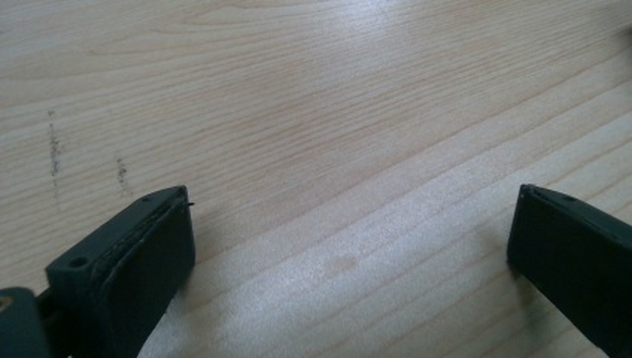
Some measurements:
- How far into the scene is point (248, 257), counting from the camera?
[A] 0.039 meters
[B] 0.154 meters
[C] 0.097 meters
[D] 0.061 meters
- [C]
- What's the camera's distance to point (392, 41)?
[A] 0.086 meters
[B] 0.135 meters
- [B]
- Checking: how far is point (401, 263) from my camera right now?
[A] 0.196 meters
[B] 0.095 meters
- [B]
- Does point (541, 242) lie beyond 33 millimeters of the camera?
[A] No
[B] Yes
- [B]
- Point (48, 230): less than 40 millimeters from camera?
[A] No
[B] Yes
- [A]
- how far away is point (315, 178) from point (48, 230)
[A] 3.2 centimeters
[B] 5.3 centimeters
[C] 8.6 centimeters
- [C]
